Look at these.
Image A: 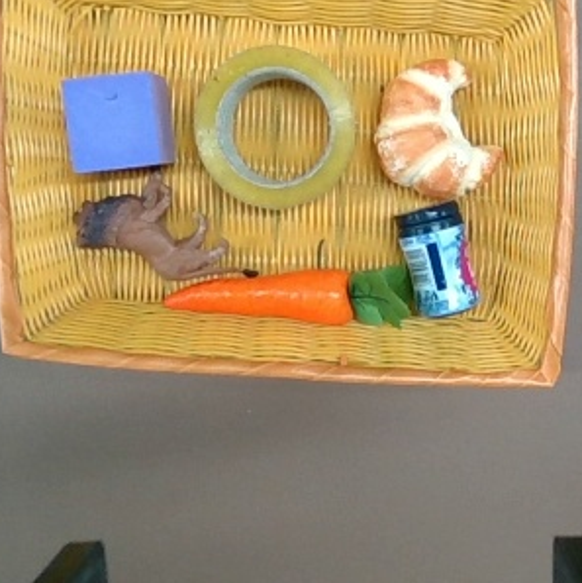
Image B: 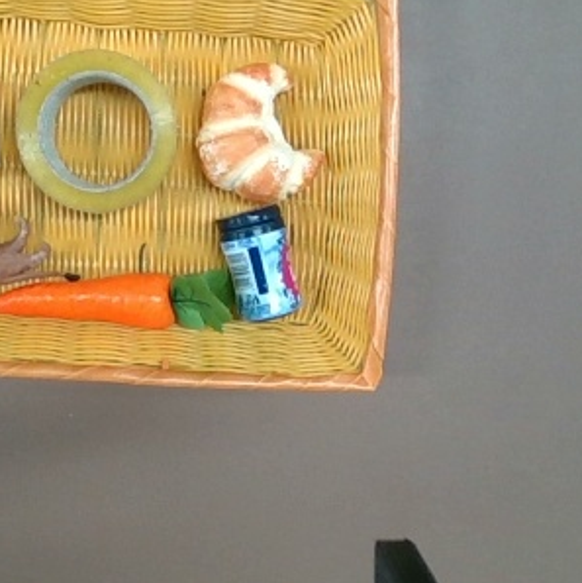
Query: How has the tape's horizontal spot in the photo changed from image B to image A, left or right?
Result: right
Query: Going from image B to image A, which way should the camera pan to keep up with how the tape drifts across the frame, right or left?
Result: right
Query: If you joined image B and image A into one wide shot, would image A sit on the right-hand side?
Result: no
